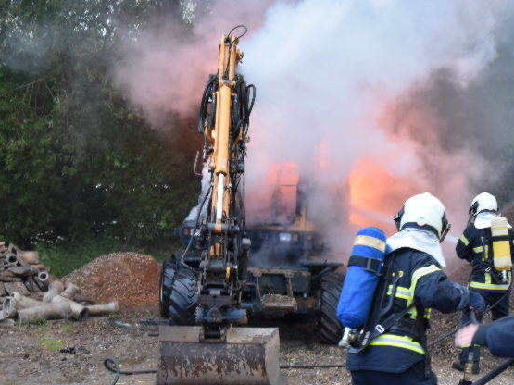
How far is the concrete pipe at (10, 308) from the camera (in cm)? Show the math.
Edges: (8, 296), (9, 318)
Real span ≈ 34.6 cm
Apparent span = sqrt((9 - 8)^2 + (318 - 296)^2) = 22 px
Focal length ≈ 610 px
Distance from the camera = focal length * real span / apparent span = 610 * 34.6 / 22 = 959.4 cm
